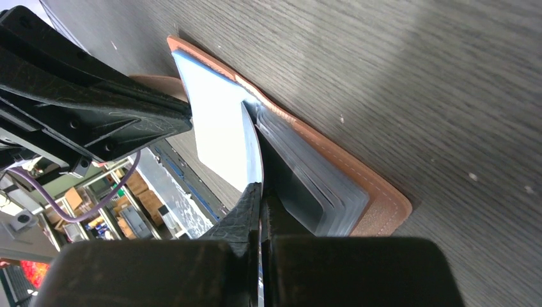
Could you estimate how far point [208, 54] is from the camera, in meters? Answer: approximately 0.153 meters
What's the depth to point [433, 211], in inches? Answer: approximately 3.7 inches
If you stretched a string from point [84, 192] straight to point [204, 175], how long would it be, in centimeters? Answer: approximately 420.3 centimeters
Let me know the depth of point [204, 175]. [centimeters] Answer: approximately 30.6 centimeters
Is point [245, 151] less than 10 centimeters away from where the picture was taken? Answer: no
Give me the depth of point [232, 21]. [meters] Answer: approximately 0.122 meters
